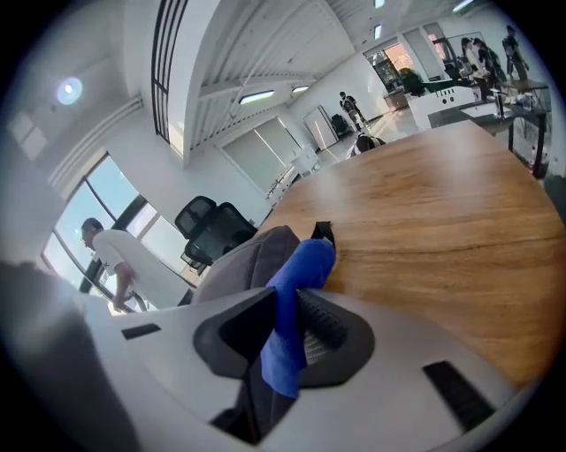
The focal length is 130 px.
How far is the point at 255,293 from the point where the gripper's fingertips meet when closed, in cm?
2.2

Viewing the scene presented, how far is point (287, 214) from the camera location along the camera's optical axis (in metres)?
0.640

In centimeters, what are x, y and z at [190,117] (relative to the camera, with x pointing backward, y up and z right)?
(-155.0, 167.1, -148.6)

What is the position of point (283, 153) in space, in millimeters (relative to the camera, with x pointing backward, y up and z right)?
(-4865, 2691, -9)

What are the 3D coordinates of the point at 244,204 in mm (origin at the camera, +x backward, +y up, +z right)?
(-3817, 524, -1148)

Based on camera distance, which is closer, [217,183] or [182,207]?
[182,207]

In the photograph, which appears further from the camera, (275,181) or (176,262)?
(275,181)

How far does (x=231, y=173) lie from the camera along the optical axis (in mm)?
3631

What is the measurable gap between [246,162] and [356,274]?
4.445 metres

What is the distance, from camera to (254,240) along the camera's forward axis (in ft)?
0.890

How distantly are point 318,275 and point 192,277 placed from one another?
3855 millimetres

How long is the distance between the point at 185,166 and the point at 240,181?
5.131 feet

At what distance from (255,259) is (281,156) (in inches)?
207.35

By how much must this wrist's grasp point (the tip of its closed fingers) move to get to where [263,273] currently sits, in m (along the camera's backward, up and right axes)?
(-0.093, -0.027, -0.025)

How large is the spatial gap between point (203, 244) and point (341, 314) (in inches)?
41.77

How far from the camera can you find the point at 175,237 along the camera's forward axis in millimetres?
2847

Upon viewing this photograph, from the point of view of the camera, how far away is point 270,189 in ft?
14.524

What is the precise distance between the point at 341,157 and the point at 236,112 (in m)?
3.249

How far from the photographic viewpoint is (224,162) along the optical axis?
3506 mm

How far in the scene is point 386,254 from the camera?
8.23 inches

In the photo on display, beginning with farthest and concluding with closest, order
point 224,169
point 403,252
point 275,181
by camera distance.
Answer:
point 275,181
point 224,169
point 403,252

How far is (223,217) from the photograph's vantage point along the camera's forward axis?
3.429 ft

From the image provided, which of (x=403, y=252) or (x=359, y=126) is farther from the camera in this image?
(x=359, y=126)

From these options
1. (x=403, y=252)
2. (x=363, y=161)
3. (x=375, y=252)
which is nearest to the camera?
(x=403, y=252)

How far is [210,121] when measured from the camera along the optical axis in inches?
96.58

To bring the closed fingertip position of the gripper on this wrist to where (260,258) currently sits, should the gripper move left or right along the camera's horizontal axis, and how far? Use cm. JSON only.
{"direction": "left", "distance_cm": 3.2}

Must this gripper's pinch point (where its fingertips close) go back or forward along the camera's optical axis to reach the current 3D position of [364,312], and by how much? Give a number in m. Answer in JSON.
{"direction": "back", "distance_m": 0.047}
